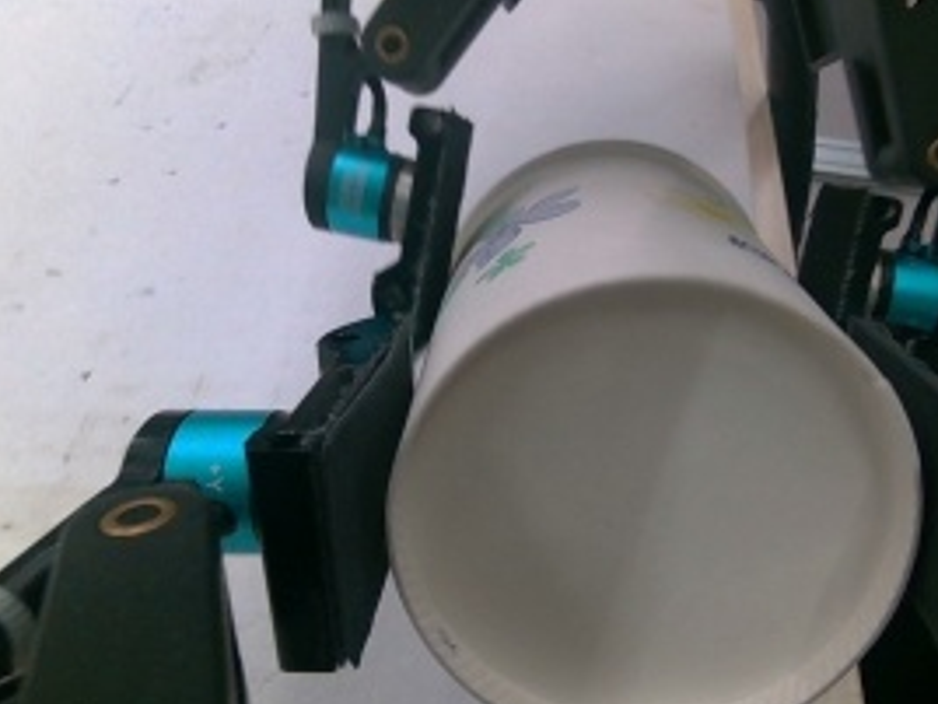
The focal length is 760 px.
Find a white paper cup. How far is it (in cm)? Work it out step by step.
Pixel: (656, 485)
Opposite edges: (422, 381), (910, 544)
Size in the image = sqrt((910 - 422)^2 + (544 - 381)^2) = 515 px
Real size: about 5.2 cm
Depth = focal length * real size / size in the image = 760 * 5.2 / 515 = 7.7 cm
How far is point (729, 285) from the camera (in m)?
0.07
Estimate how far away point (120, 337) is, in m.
0.23
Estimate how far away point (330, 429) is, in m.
0.08
